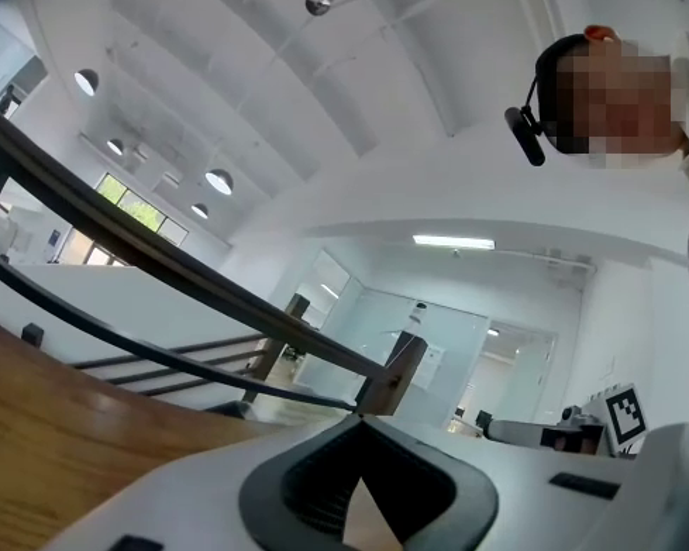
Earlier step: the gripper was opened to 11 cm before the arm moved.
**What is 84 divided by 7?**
84 divided by 7 is 12.

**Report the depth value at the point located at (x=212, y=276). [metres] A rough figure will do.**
0.5m

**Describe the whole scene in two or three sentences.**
A tilted wide-angle view shows a bright, white-walled interior with a high ceiling, hanging lamps and glass partitions. Dark rails with wooden posts run across the left and middle, and a dark-edged gripper sits at the bottom. A person with a pixelated face appears at the upper right, beside a dark device near the head.

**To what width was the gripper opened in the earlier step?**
It was opened to 11 cm.

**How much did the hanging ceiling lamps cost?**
Can't tell from the photo.

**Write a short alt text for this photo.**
Tilted fisheye view from a gripper of a white room with dark rails, hanging lamps and a person whose face is blurred.

